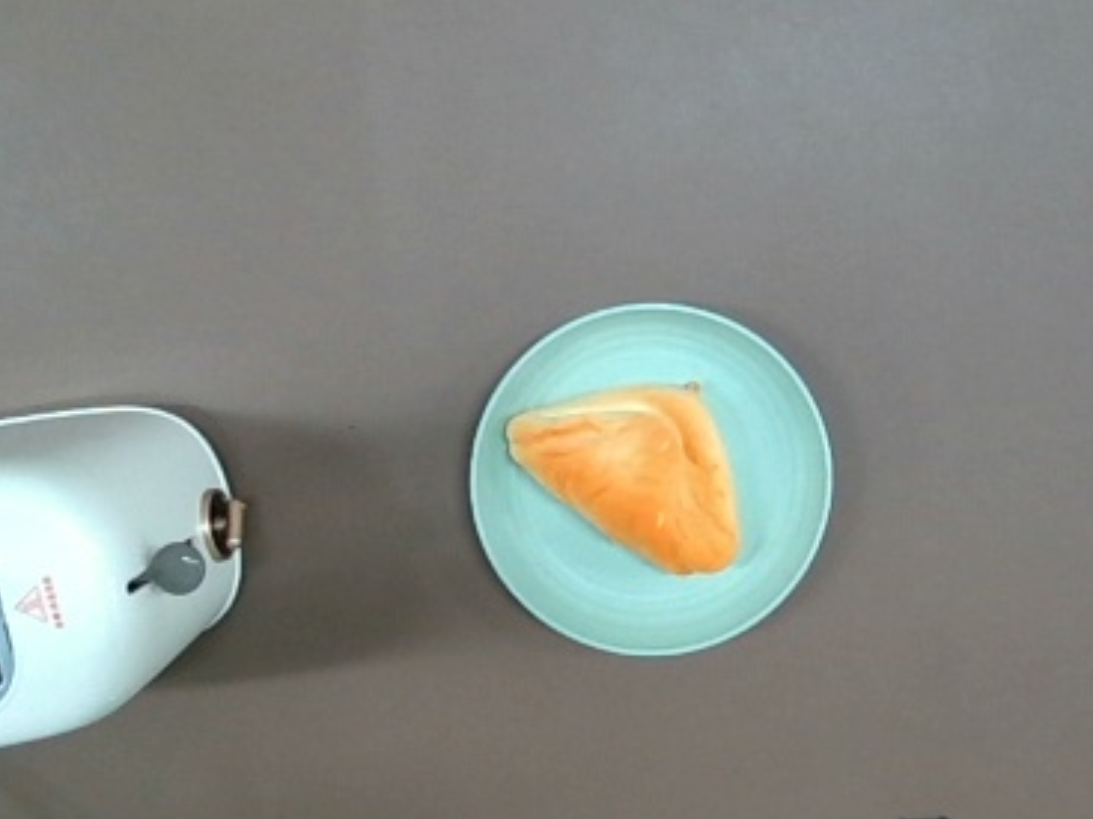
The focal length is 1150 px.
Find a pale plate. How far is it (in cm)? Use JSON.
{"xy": [573, 579], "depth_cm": 66.2}
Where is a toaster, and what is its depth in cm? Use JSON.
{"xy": [96, 519], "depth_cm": 51.3}
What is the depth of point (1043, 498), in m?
0.668
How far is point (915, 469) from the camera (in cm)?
66.3
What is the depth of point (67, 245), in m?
0.632
